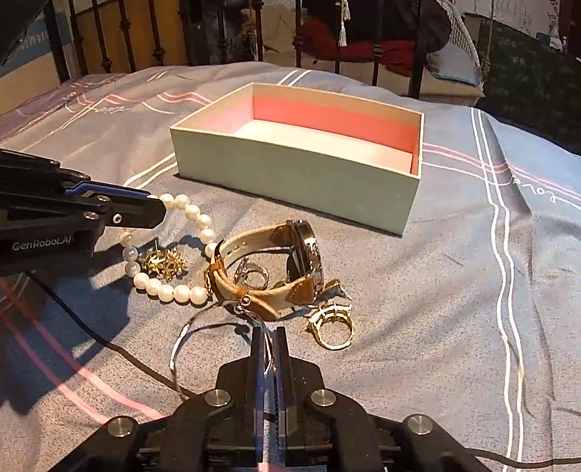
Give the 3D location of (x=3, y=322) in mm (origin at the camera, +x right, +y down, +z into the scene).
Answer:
(-174, 50, 125)

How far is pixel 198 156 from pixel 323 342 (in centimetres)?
17.7

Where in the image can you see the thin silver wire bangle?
[185,339]

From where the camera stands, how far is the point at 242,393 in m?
0.080

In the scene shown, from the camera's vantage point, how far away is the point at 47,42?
0.739 meters

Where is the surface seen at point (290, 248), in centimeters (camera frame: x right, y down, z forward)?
(0.0, 0.8, 20.0)

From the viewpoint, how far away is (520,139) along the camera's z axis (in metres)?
0.371

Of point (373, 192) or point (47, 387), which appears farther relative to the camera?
point (373, 192)

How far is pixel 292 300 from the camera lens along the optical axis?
15.4 cm

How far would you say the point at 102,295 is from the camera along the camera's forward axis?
0.159 m

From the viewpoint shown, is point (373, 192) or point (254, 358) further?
point (373, 192)

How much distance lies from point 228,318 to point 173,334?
30 mm

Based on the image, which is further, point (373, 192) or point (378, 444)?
point (373, 192)

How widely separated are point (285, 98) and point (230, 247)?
0.742 ft

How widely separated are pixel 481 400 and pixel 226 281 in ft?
0.482

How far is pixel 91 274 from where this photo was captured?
0.171m

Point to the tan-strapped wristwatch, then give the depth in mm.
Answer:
[271, 268], 189 mm

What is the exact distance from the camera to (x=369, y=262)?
19.2 centimetres

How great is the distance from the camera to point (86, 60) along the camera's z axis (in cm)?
84.9
